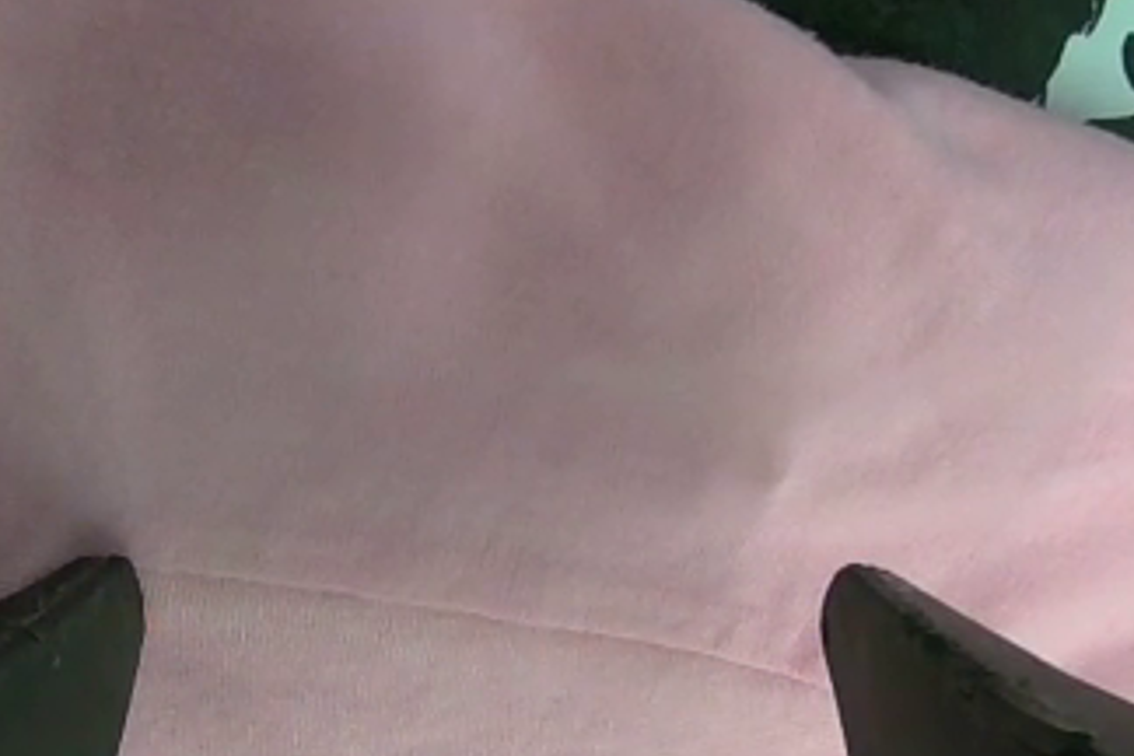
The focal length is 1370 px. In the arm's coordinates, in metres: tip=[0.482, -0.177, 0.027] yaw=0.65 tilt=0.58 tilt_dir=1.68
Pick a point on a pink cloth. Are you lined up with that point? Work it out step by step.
Pink cloth: pixel (222, 201)
Where the gripper would land: (450, 569)
Error right in the picture ≈ -0.024 m
Error up in the picture ≈ 0.043 m
Picture right, in the arm's axes = (cos(yaw), sin(yaw)) = (cos(0.65), sin(0.65)) = (0.796, 0.605)
Picture up, in the arm's axes = (-sin(yaw), cos(yaw)) = (-0.605, 0.796)
Move = error right × picture right + error up × picture up = -0.024 × (0.796, 0.605) + 0.043 × (-0.605, 0.796) = (-0.045, 0.020) m
Goal = tip + move = (0.482, -0.177) + (-0.045, 0.020) = (0.437, -0.157) m
Distance to move = √((-0.045)² + 0.020²) = 0.049 m
Lined up (within 0.02 m)? 0.049 ≥ 0.02, so no
